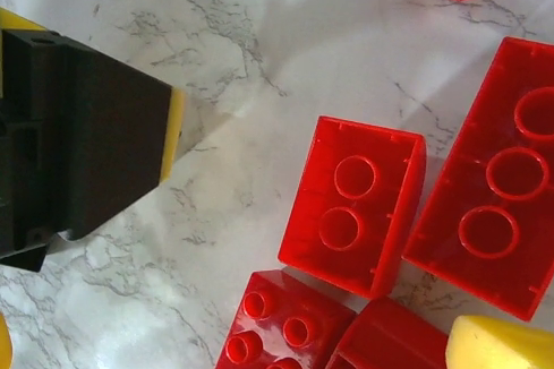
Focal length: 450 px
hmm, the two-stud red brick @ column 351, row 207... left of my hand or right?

Right.

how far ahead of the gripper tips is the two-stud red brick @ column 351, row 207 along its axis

4.6 centimeters.

